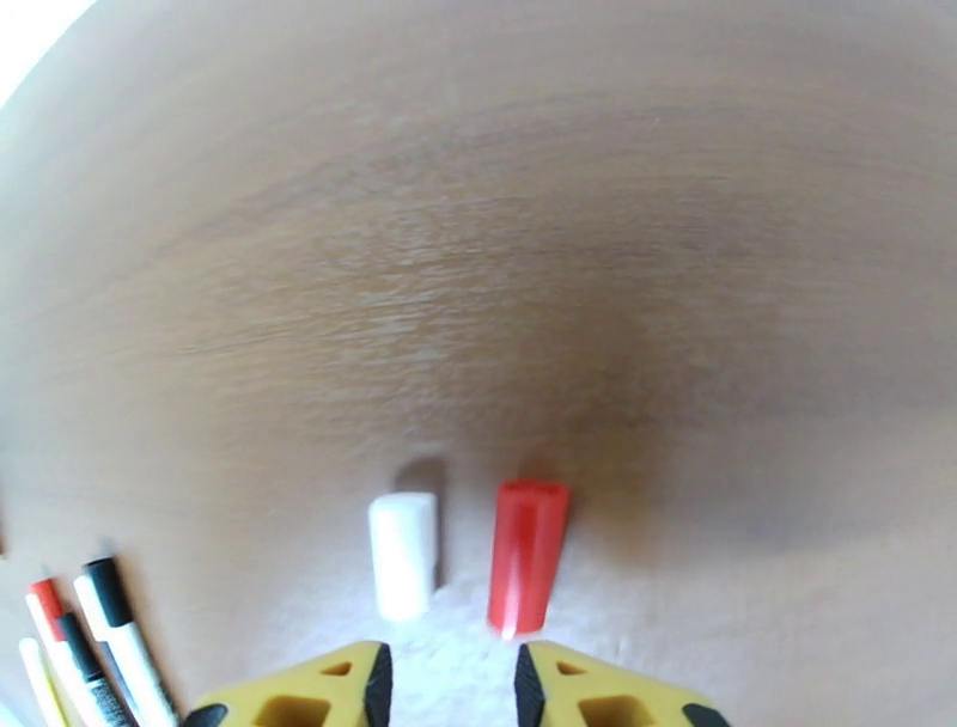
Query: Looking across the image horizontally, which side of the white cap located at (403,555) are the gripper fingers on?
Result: Right.
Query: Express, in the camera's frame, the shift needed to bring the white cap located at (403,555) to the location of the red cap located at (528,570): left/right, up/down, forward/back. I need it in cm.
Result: Right 3.1 centimetres, down 0.1 centimetres, back 0.9 centimetres.
